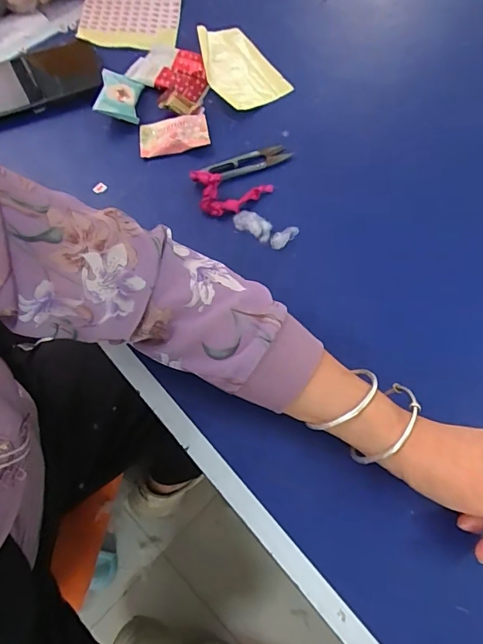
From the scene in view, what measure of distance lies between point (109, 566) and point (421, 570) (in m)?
0.65

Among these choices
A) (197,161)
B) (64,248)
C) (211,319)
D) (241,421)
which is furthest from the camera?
(197,161)

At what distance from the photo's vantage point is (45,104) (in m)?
0.48

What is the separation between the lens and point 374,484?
1.148 feet

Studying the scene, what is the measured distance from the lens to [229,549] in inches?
32.53

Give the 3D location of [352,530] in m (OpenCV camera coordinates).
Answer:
(0.087, 0.164, 0.343)

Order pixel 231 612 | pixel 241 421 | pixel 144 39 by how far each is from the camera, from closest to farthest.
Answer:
pixel 241 421, pixel 144 39, pixel 231 612

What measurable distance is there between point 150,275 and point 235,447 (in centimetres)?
15.7

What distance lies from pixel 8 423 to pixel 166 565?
0.63m

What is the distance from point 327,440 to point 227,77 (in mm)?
401

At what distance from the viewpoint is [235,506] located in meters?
0.35

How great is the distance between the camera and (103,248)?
30.4 centimetres

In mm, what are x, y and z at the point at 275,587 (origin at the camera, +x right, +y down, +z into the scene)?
(62, 488, 804)

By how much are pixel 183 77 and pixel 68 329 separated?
332 millimetres

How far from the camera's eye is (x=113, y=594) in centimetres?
79.3

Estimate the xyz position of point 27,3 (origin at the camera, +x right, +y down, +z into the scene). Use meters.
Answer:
(-0.271, -0.403, 0.552)

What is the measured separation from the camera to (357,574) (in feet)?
1.10

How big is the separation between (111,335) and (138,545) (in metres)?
0.64

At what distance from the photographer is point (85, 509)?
0.60 m

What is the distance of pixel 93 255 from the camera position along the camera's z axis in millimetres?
294

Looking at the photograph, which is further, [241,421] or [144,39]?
[144,39]

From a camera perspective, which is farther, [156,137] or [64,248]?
[156,137]

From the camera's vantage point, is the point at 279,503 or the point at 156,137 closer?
the point at 279,503
